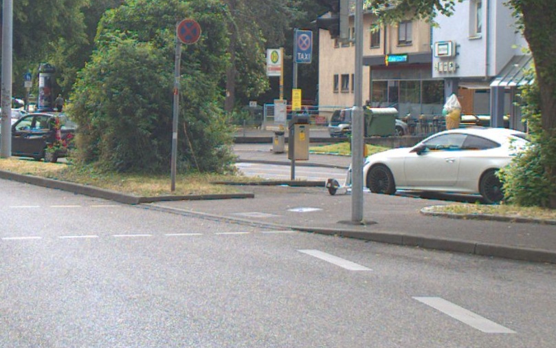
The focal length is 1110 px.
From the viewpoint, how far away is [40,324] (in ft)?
25.4

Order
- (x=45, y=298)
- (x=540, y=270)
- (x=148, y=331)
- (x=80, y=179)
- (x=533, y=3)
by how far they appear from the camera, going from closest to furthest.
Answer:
(x=148, y=331), (x=45, y=298), (x=540, y=270), (x=533, y=3), (x=80, y=179)

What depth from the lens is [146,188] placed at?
19.3 meters

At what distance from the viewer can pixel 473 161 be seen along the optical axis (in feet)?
73.9

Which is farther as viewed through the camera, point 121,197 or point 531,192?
point 121,197

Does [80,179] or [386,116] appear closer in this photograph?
[80,179]

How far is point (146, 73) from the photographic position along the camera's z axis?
72.0 ft

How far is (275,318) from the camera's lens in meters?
8.31

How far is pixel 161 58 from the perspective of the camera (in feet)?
72.9

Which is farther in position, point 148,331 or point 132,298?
point 132,298

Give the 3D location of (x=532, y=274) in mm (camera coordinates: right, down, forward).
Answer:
(2468, 921, 11269)

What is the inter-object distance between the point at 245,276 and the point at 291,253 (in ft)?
6.58

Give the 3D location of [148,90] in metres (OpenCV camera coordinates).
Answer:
(-2.55, -1.57, 21.86)

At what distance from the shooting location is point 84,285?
31.4 feet

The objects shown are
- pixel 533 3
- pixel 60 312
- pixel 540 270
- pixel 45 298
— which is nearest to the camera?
pixel 60 312

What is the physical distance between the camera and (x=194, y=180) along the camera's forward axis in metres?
21.0

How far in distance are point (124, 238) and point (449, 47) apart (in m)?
30.9

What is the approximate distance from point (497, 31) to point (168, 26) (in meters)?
19.3

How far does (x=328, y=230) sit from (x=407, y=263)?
273 cm

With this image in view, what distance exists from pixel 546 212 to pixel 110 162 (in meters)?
10.5

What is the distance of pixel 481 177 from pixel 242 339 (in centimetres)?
1551

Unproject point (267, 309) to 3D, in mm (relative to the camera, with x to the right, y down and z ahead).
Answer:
(-90, 999, 8710)

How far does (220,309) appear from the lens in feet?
28.2
